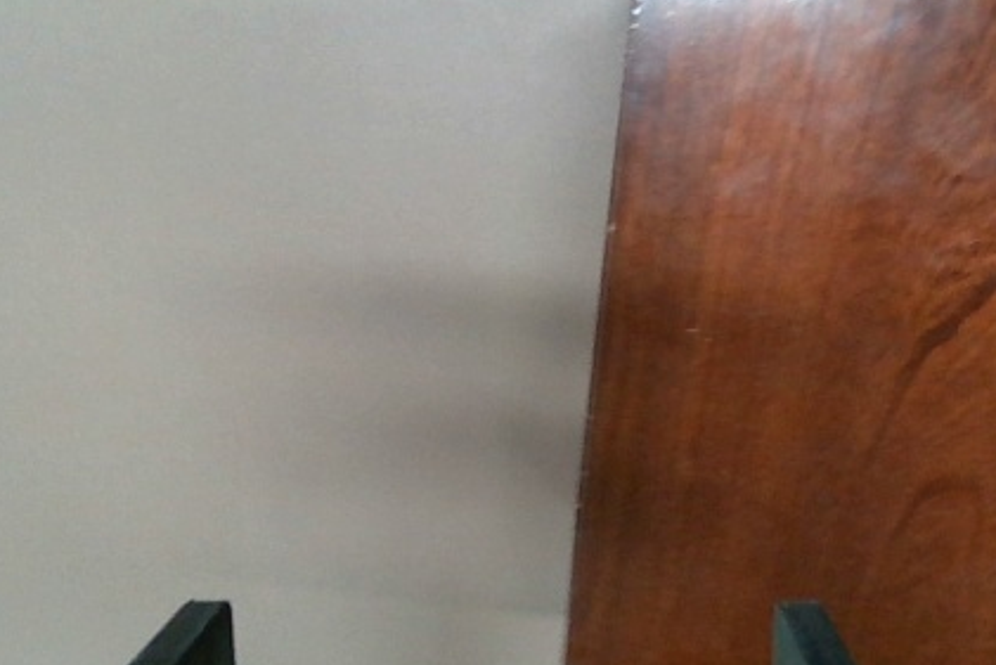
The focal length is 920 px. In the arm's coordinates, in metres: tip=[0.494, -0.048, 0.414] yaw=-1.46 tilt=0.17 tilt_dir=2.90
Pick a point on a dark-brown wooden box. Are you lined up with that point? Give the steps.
Dark-brown wooden box: at (933, 344)
Going straight down, the gripper lands at: (584, 216)
Error right in the image: about 0.147 m
Error up in the image: about -0.015 m
Image right, in the arm's axes = (cos(yaw), sin(yaw)) = (cos(-1.46), sin(-1.46)) = (0.111, -0.994)
Image up, in the arm's axes = (-sin(yaw), cos(yaw)) = (0.994, 0.111)
Move = error right * image right + error up * image up = 0.147 * (0.111, -0.994) + (-0.015) * (0.994, 0.111) = (0.001, -0.148) m
New position = tip + move = (0.494, -0.048) + (0.001, -0.148) = (0.495, -0.196) m
Length of the move = sqrt(0.001^2 + (-0.148)^2) = 0.148 m
Lined up (within 0.02 m)? 0.148 >= 0.02, so no
